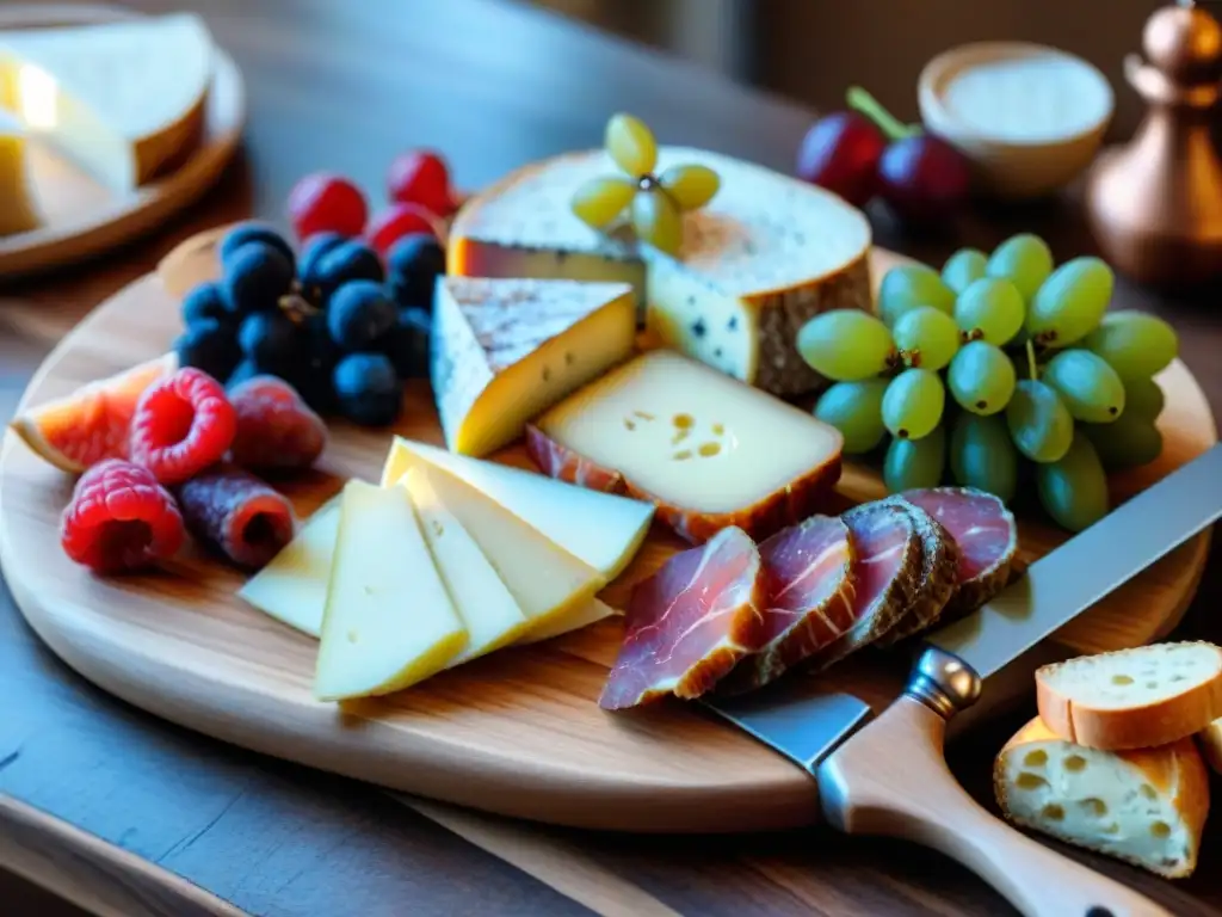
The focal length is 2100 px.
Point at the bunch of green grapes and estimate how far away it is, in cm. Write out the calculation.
Pixel: (997, 376)
Opposite edges: (802, 355), (1161, 395)
Size in pixels = sqrt((1161 - 802)^2 + (395 - 355)^2) = 361 px
Actual size: about 10.0 cm
Depth = focal length * actual size / size in pixels = 2100 * 10.0 / 361 = 58.2 cm
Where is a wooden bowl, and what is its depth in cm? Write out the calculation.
Pixel: (1018, 112)
Opposite edges: (918, 84), (1102, 140)
Size in pixels = sqrt((1102 - 918)^2 + (140 - 84)^2) = 192 px
Actual size: about 6.8 cm
Depth = focal length * actual size / size in pixels = 2100 * 6.8 / 192 = 74.4 cm
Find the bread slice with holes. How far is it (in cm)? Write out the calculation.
Pixel: (1109, 798)
Opposite edges: (994, 768), (1204, 822)
Size in pixels = sqrt((1204 - 994)^2 + (822 - 768)^2) = 217 px
Actual size: about 5.1 cm
Depth = focal length * actual size / size in pixels = 2100 * 5.1 / 217 = 49.4 cm
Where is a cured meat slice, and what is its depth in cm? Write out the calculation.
Pixel: (691, 622)
Opposite edges: (615, 709), (755, 547)
Size in pixels = sqrt((755 - 615)^2 + (709 - 547)^2) = 214 px
Actual size: about 5.4 cm
Depth = focal length * actual size / size in pixels = 2100 * 5.4 / 214 = 53.0 cm
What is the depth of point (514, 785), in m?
0.518
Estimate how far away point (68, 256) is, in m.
0.723
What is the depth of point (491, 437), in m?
0.627
